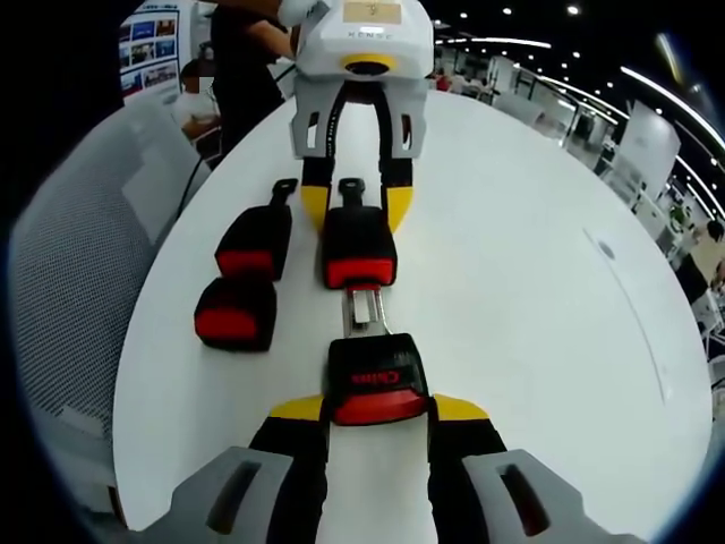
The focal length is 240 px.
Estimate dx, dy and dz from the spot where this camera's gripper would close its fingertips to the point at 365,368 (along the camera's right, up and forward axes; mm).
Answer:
(-6, 18, -13)

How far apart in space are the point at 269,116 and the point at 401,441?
0.754 meters

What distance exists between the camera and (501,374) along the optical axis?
0.142 metres

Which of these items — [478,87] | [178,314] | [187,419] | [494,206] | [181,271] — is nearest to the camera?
[187,419]

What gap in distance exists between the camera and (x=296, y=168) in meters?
0.297

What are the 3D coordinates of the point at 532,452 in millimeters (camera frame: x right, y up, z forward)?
(112, -118, 104)

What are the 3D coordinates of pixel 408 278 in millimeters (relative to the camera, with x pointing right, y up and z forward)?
(30, 2, 189)

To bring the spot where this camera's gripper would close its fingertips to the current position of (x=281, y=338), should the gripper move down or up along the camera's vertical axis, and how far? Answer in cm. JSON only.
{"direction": "up", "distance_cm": 2.2}

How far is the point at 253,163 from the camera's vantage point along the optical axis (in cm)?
31.2

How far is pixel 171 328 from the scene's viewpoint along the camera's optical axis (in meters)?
0.145

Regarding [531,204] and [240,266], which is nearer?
[240,266]

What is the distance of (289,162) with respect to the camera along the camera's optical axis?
310 mm

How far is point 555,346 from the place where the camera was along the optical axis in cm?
15.4

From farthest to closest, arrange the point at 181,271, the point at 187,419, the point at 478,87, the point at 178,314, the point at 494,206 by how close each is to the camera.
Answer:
the point at 478,87, the point at 494,206, the point at 181,271, the point at 178,314, the point at 187,419

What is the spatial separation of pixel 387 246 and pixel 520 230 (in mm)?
188

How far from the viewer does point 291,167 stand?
0.299 metres

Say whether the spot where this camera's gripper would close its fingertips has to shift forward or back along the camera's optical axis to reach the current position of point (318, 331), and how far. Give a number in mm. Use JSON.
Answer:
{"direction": "forward", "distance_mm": 32}

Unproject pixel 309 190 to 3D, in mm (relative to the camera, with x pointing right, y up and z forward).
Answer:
(-48, 71, 178)

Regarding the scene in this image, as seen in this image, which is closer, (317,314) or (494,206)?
(317,314)

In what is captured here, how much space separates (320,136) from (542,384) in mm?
250

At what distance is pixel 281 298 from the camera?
0.560 feet

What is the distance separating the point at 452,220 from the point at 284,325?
0.635ft

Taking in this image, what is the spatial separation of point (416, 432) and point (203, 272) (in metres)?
0.212

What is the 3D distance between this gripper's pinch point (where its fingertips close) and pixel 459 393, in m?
0.055

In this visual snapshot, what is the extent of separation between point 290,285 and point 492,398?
16.8 cm

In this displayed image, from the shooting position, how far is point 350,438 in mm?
116

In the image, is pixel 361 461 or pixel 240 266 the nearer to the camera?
pixel 361 461
